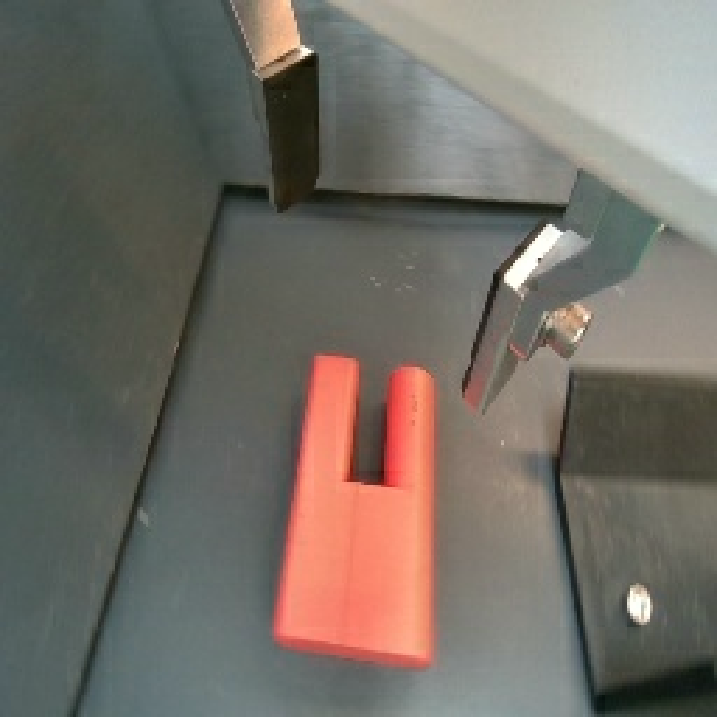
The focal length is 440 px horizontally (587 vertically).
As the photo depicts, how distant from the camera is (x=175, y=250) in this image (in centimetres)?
25.9

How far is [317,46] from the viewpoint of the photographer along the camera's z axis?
28.8cm

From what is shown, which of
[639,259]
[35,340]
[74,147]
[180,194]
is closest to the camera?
[639,259]

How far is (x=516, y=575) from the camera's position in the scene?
0.660ft

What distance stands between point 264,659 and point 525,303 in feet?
0.502

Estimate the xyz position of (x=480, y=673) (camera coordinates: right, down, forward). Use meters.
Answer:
(0.055, 0.099, 0.184)

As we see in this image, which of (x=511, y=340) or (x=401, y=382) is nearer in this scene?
(x=511, y=340)

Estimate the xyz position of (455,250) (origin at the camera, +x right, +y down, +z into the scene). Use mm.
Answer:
(69, -55, 290)

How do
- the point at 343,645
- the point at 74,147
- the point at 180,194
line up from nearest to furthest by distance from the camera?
the point at 343,645 < the point at 74,147 < the point at 180,194

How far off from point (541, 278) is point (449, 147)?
0.696 ft

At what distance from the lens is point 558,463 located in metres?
0.216

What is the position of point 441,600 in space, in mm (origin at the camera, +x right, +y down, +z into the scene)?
(41, 81, 196)

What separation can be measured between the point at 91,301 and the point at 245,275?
92 millimetres

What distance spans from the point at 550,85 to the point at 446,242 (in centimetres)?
23.8

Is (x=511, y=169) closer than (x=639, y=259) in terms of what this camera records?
No

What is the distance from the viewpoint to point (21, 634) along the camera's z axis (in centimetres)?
16.4

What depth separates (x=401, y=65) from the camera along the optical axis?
0.943ft

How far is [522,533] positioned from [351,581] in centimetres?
8.9

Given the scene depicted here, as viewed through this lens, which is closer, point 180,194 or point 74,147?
point 74,147

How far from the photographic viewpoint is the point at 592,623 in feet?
0.609

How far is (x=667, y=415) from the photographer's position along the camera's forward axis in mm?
206

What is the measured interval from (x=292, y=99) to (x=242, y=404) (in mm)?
130

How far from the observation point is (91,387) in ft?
0.666
